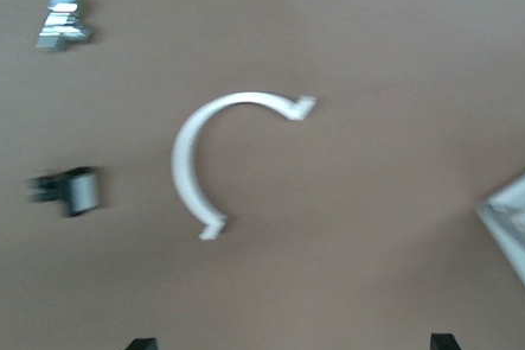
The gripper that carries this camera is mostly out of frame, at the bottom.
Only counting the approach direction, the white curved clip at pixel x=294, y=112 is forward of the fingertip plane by 34.1 cm.
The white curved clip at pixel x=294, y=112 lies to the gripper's left.
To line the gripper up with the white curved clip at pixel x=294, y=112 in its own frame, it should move 2.4 cm left and 9.6 cm up.
